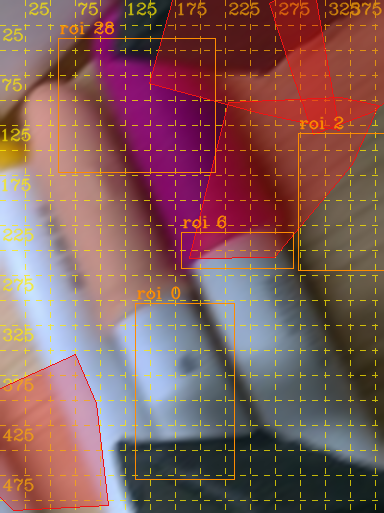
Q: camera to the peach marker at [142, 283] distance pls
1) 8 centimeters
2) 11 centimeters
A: 2)
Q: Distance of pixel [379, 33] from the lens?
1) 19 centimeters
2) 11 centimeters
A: 2)
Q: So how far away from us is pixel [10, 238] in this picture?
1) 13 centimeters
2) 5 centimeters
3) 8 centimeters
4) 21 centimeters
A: 1)
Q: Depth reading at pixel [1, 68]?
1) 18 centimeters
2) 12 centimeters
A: 2)
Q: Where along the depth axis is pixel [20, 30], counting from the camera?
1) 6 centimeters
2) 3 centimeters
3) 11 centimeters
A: 3)
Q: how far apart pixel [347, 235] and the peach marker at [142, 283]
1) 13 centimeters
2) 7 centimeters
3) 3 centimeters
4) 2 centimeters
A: 3)
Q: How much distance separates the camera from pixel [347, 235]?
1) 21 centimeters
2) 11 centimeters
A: 2)
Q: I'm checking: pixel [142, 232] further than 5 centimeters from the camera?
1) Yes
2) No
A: 1)
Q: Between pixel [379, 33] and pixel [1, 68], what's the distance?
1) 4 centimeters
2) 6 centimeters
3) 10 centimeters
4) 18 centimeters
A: 2)
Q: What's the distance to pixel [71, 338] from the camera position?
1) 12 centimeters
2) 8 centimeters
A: 1)
